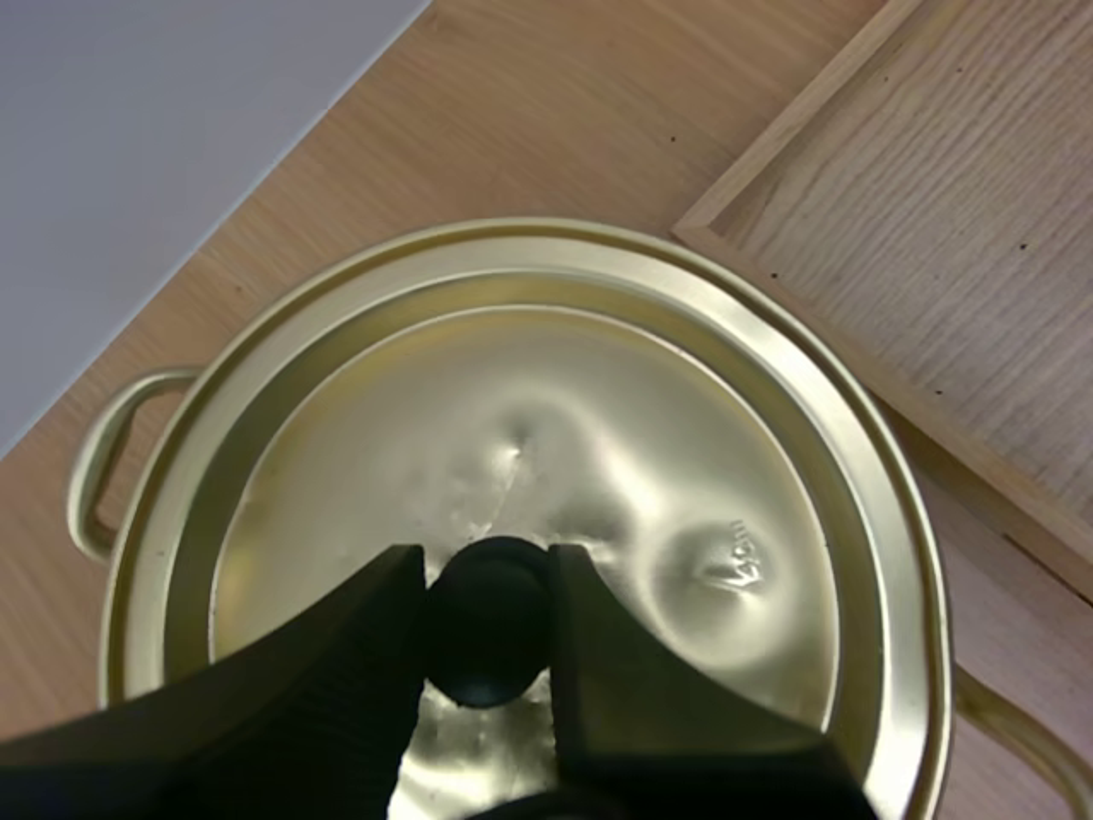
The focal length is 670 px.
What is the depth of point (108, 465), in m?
0.147
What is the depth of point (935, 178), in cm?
20.8
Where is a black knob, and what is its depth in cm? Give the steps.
Location: (485, 629)
Edge pixels: (488, 538), (488, 708)
Apparent size = 708 - 538 = 170 px
Real size: about 2.9 cm
Depth = focal length * real size / apparent size = 670 * 2.9 / 170 = 11.4 cm
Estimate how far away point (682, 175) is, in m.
0.233
